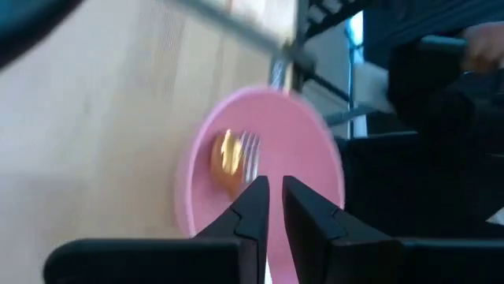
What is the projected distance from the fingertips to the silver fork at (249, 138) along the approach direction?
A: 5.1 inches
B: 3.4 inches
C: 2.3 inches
A: 5.1 inches
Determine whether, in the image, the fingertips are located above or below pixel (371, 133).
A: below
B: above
A: below
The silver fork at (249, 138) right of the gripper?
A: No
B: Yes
A: No
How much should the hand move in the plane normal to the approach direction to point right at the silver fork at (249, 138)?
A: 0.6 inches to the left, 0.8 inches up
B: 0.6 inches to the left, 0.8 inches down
B: 0.6 inches to the left, 0.8 inches down
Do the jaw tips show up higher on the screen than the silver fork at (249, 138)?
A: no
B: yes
A: no
